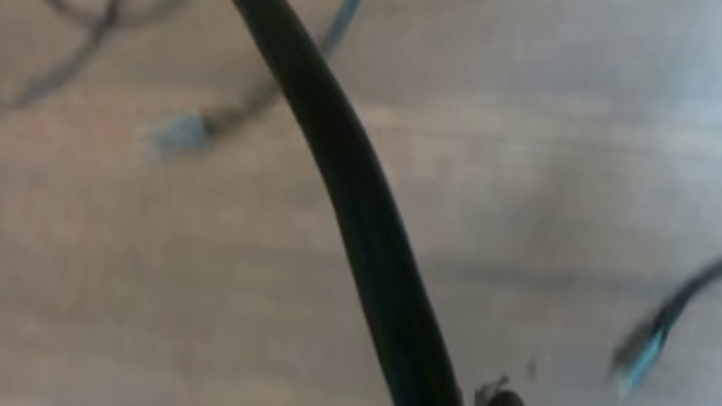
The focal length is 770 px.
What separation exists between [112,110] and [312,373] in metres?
0.164

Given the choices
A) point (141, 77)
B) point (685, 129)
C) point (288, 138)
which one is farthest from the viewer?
point (141, 77)

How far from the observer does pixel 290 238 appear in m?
0.374

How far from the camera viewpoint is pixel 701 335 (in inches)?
12.25

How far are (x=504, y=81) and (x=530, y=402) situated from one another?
142mm

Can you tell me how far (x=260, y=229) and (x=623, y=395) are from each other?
0.183 m

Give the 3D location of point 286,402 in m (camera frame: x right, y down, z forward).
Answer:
(-0.033, 0.094, 0.380)

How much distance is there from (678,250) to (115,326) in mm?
275

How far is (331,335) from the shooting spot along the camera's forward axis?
1.214 feet

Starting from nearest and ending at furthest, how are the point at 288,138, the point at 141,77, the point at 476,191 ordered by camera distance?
the point at 476,191
the point at 288,138
the point at 141,77

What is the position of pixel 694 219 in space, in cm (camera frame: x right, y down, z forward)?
(14.0, 0.7, 30.9)

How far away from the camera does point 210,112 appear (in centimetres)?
38.5

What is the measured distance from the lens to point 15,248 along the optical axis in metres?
0.429

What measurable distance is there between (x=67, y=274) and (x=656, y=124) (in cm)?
29.9

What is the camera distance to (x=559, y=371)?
1.094ft

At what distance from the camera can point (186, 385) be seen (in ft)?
1.307

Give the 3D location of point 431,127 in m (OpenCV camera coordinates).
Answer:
(0.032, -0.034, 0.347)

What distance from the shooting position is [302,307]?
1.227 ft

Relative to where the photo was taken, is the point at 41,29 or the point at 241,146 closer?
the point at 241,146

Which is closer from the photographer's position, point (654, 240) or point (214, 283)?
point (654, 240)

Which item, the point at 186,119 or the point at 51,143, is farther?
the point at 51,143

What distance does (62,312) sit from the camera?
16.56 inches

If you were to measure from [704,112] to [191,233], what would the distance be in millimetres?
246
